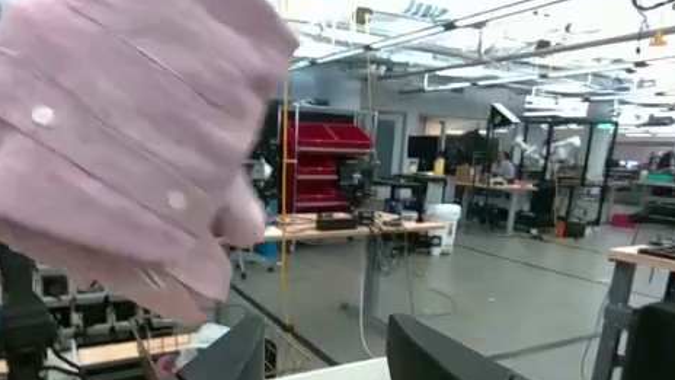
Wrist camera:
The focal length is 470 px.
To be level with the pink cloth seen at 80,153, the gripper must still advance 226 mm.
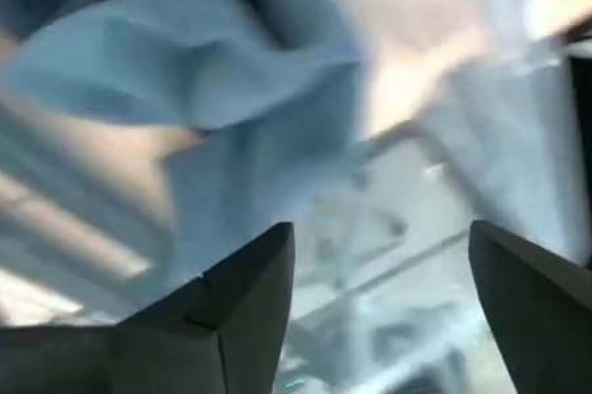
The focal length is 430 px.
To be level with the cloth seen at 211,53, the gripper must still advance 96 mm.
